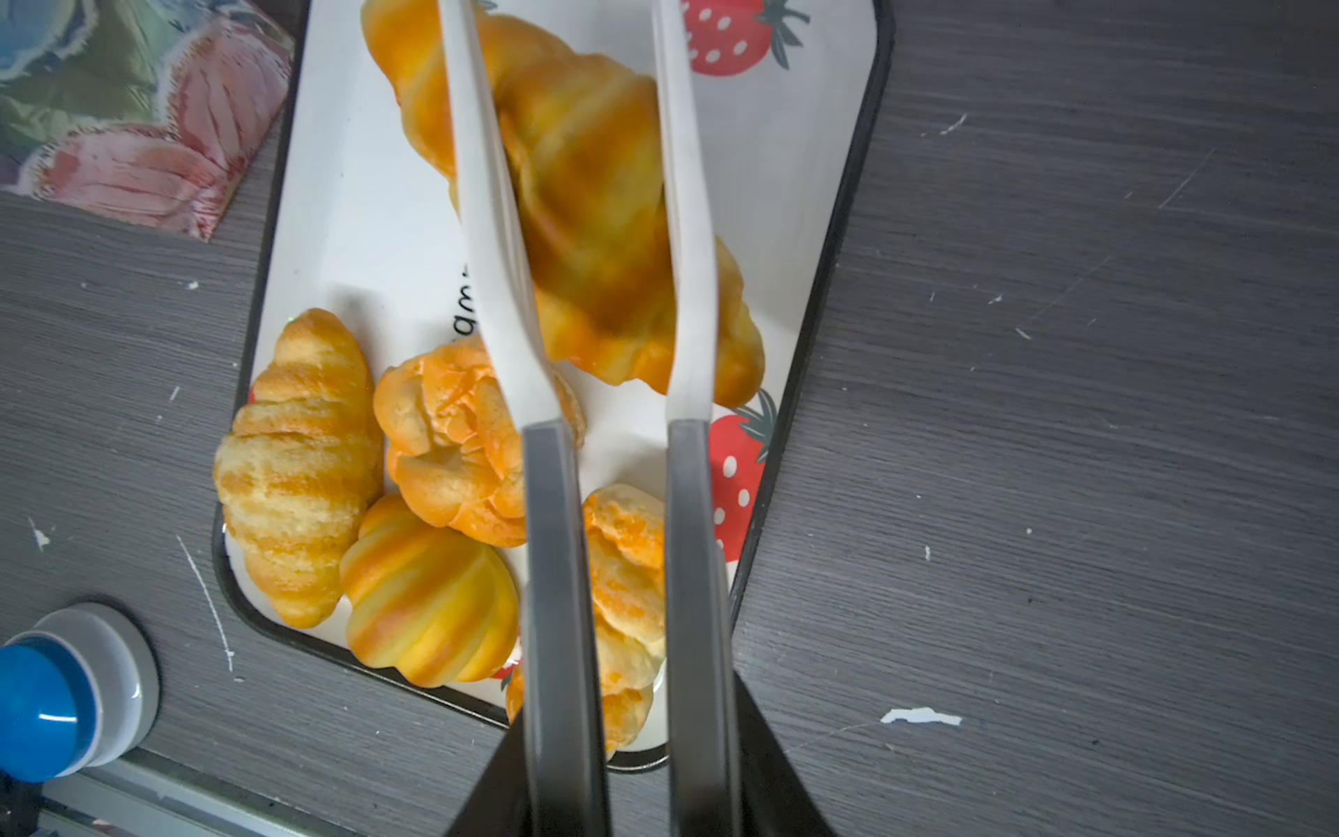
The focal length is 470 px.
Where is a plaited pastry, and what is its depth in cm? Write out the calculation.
Position in the image: (453, 457)
Endpoints: (415, 357), (489, 544)
Size in the image = sqrt((489 - 415)^2 + (544 - 357)^2) = 201 px
Physical size: about 8.3 cm
Depth = focal length * physical size / size in the image = 470 * 8.3 / 201 = 19.4 cm
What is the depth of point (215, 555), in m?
0.246
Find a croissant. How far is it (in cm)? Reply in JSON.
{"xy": [300, 451], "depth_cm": 20.4}
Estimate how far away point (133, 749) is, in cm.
28.5
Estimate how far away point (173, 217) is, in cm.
23.4
